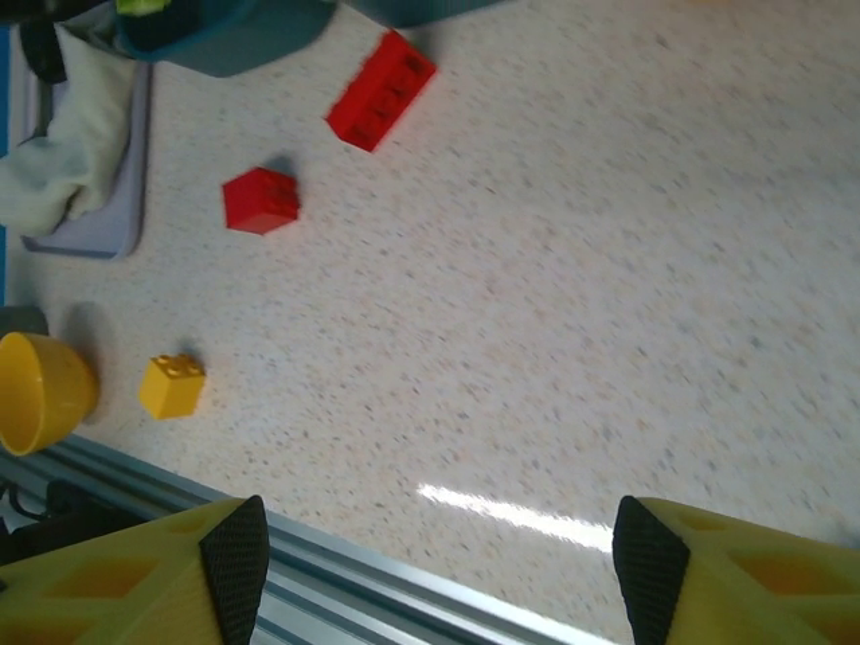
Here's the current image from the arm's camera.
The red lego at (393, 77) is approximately 1.3 in in width.
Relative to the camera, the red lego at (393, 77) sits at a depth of 11.5 in.
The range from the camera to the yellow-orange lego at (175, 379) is 15.6 in.
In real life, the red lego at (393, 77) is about 2.5 in long.
